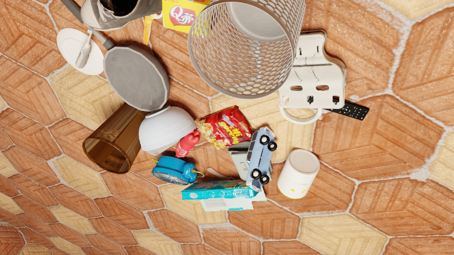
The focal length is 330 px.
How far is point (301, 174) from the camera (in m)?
0.779
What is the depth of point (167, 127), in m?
0.778
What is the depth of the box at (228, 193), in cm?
97.7
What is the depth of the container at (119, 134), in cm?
86.7
